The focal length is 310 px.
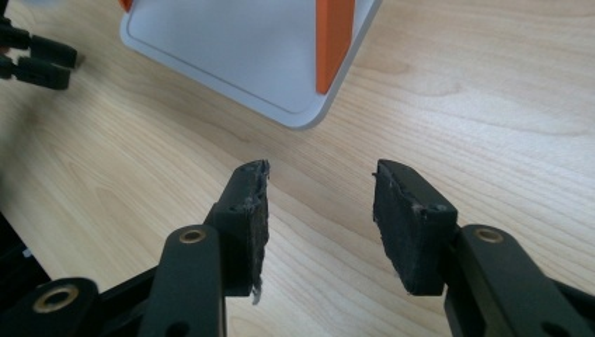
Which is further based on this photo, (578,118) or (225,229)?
(578,118)

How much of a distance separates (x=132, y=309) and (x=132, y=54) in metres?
0.316

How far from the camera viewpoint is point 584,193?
15.1 centimetres

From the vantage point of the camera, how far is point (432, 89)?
0.614ft

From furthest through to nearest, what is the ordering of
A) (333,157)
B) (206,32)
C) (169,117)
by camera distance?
(169,117), (206,32), (333,157)

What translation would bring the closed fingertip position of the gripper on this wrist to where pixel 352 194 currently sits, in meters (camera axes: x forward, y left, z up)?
(0.093, -0.029, -0.011)

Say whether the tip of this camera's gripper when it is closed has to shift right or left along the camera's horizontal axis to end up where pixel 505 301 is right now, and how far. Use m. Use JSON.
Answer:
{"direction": "right", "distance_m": 0.027}

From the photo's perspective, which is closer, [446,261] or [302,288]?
[446,261]

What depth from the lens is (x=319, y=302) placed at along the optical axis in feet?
0.691

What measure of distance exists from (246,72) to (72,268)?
0.963 feet

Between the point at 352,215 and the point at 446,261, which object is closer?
the point at 446,261

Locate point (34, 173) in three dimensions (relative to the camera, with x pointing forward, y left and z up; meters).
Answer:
(0.381, 0.331, -0.007)

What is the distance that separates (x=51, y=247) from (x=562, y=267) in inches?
18.45

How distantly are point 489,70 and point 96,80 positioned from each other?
0.370 metres

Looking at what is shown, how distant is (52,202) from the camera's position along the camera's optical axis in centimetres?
35.7

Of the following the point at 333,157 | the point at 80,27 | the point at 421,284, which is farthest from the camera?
the point at 80,27

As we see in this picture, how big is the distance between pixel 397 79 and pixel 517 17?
6.9 centimetres

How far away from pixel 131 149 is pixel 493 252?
31.7 cm

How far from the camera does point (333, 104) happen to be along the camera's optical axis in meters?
0.216

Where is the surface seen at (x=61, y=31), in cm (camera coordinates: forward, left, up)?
(36.9, 28.7, 16.6)

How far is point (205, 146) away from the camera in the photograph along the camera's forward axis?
261 millimetres

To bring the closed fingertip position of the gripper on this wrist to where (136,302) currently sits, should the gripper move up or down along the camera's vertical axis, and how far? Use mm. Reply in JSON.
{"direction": "down", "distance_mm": 22}

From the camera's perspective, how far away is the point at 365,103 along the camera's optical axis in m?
0.206

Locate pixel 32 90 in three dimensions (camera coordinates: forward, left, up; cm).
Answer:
(39.4, 34.3, 10.1)

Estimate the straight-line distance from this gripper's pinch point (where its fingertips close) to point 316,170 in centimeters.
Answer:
10.6

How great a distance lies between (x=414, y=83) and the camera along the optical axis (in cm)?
19.2

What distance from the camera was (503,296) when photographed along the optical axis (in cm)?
5.3
